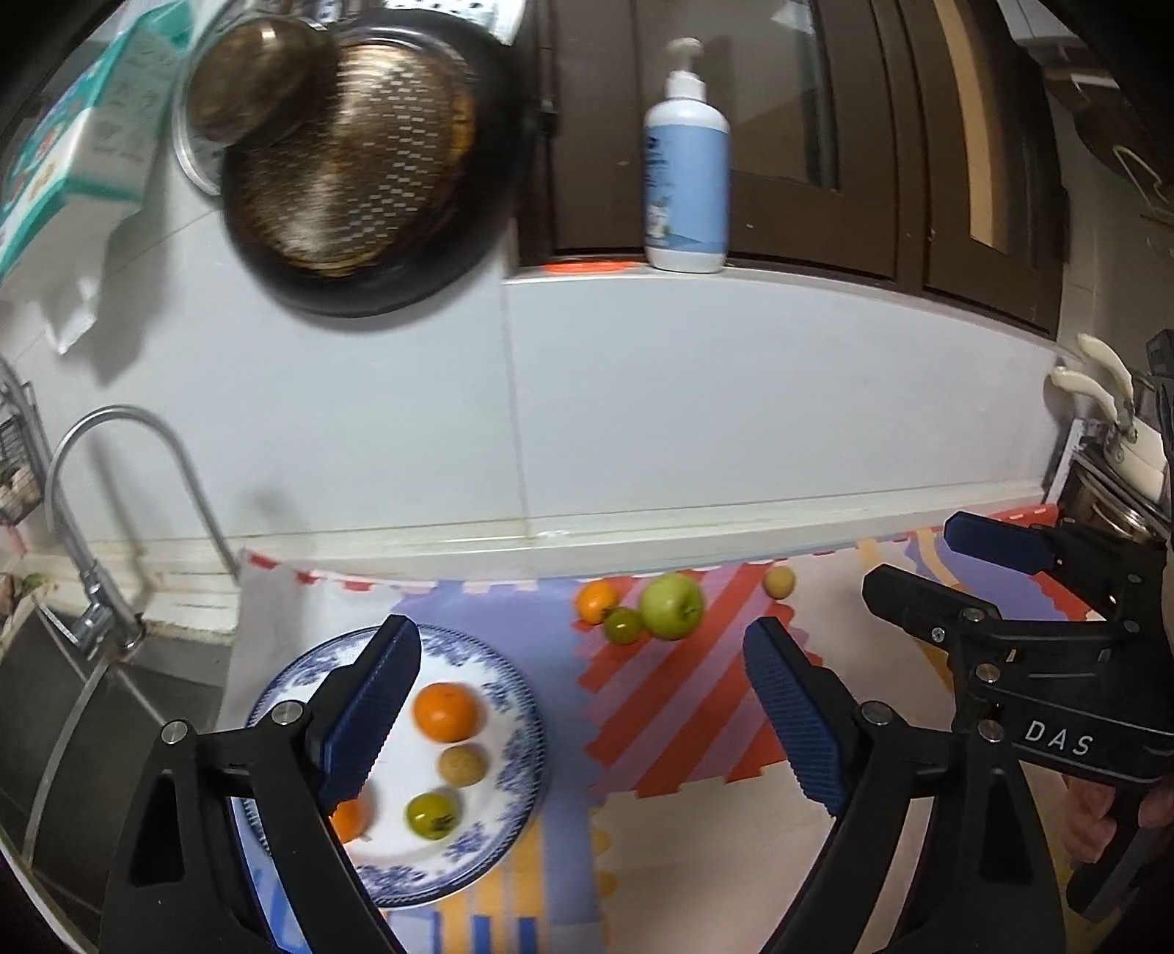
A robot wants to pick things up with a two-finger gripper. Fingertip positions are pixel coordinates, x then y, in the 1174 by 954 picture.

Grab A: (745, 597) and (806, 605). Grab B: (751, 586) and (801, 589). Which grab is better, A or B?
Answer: B

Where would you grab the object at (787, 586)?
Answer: [[746, 584], [806, 593]]

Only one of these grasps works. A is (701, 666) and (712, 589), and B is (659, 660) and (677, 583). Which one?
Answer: B

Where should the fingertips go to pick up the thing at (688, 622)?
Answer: [[639, 658], [708, 591]]

